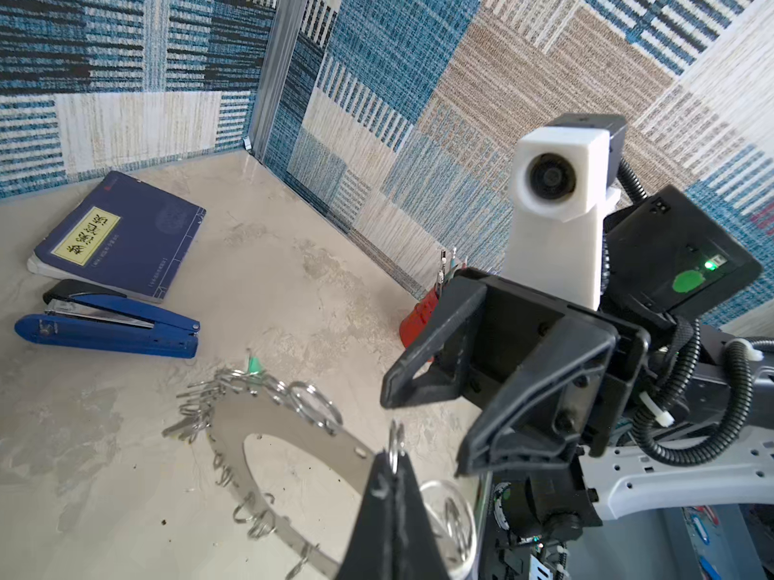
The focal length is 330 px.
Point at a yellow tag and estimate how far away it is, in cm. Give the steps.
Position in the image: (87, 236)
Edges: (66, 259), (110, 213)
Apparent size = √((110 - 66)² + (259 - 213)²) = 64 px
Real size ≈ 8.2 cm
Distance from the camera = focal length · real size / apparent size = 330 · 8.2 / 64 = 42.3 cm
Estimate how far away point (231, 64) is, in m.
0.592
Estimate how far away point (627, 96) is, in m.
0.463
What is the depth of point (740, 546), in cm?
65.6
